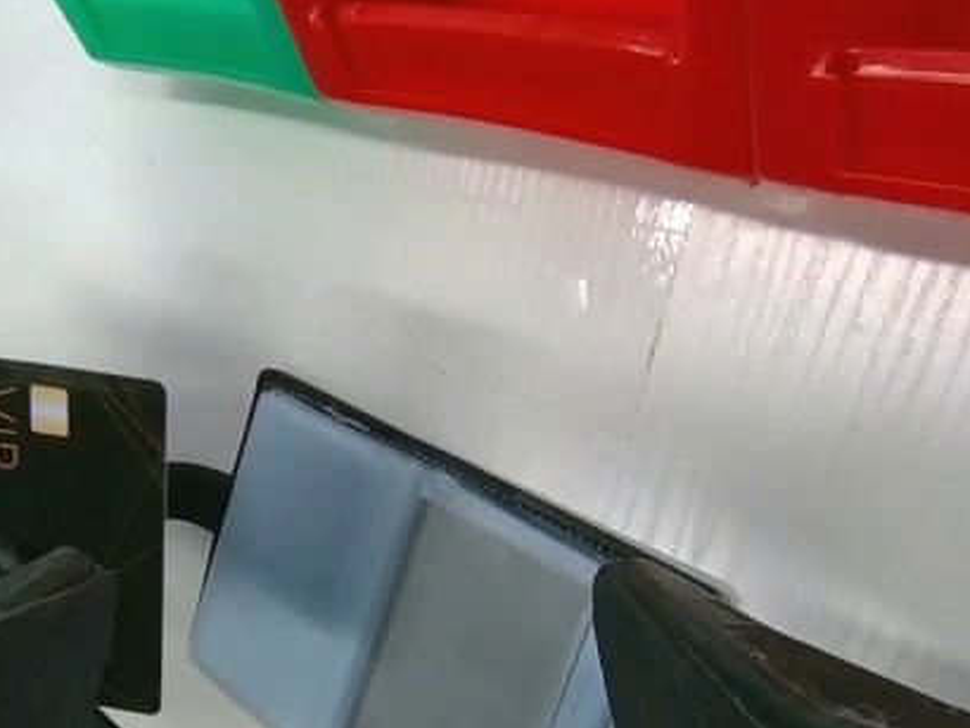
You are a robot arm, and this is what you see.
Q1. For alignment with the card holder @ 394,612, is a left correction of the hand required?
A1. no

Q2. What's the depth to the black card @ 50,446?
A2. ~8.3 inches

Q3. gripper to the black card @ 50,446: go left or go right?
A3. left

